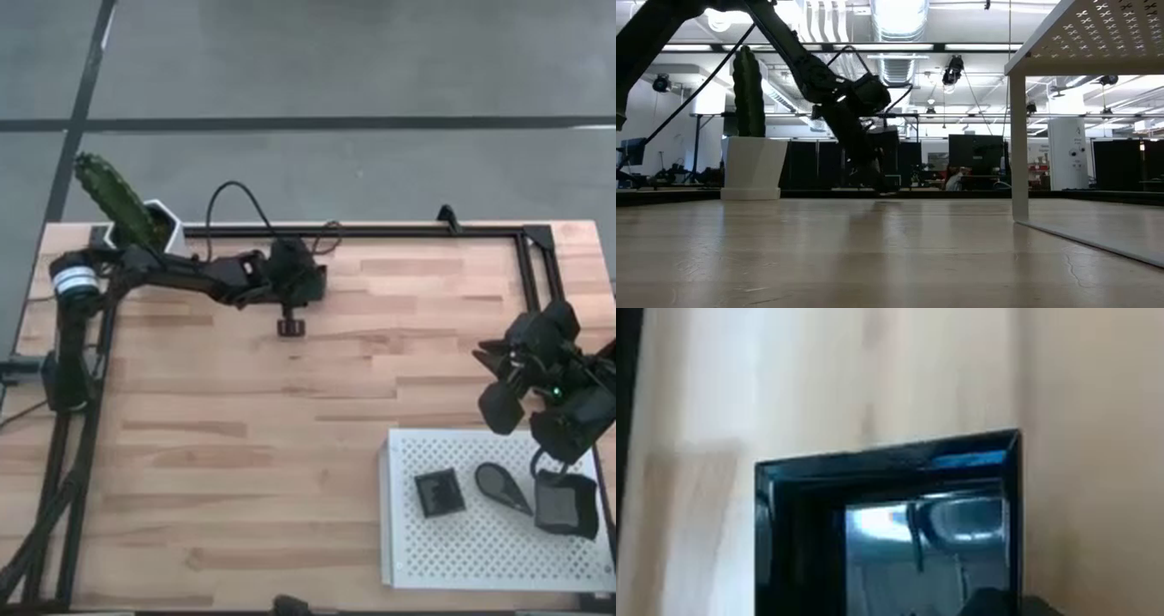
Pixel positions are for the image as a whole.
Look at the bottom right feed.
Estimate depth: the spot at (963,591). 4.5 inches.
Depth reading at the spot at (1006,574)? 4.3 inches.
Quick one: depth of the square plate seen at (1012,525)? Depth: 4.2 inches.
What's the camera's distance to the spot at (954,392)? 5.8 inches or so.
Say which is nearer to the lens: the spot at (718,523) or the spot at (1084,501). Looks like the spot at (1084,501).
